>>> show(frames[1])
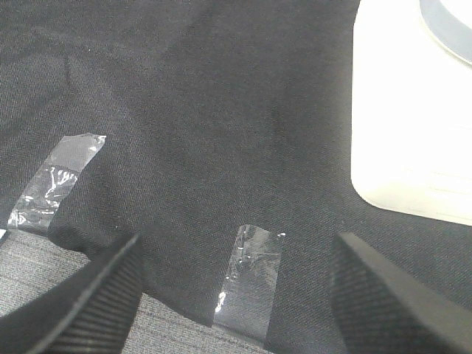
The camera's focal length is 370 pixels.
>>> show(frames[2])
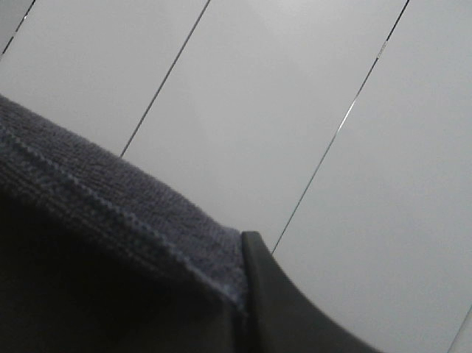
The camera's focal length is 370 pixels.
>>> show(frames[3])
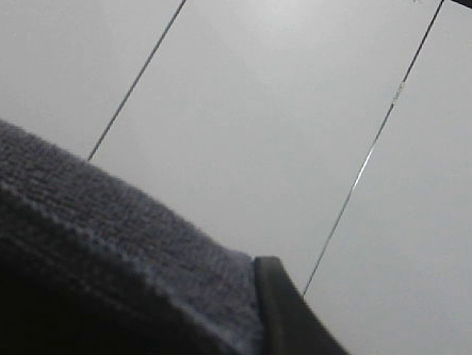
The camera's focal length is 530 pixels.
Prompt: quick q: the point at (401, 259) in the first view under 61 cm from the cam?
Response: yes

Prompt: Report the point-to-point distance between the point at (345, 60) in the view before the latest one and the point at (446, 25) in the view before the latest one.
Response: roughly 22 cm

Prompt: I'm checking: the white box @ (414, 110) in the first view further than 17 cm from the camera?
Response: yes

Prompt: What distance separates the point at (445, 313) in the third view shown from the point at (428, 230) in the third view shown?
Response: roughly 11 cm

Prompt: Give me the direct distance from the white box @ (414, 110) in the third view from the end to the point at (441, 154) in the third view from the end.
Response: roughly 4 cm

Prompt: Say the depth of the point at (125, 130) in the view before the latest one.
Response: roughly 83 cm

